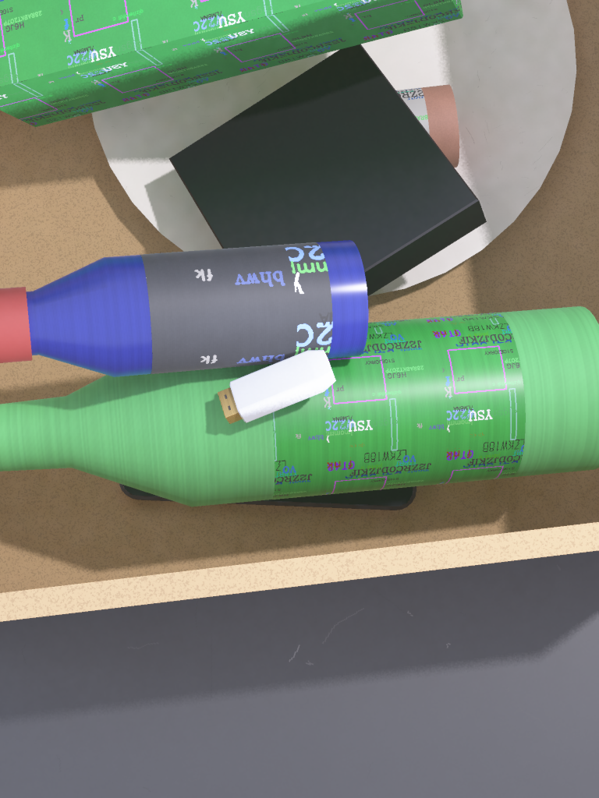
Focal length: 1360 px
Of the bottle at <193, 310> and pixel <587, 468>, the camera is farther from pixel <587, 468>.
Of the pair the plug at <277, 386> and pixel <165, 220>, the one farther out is pixel <165, 220>.
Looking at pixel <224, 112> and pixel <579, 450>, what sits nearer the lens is pixel <579, 450>.
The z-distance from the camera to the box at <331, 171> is 649 millimetres.
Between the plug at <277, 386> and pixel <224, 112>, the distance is 237 millimetres.
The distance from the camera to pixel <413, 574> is 708 millimetres.
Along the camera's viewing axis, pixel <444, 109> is 690 millimetres out.
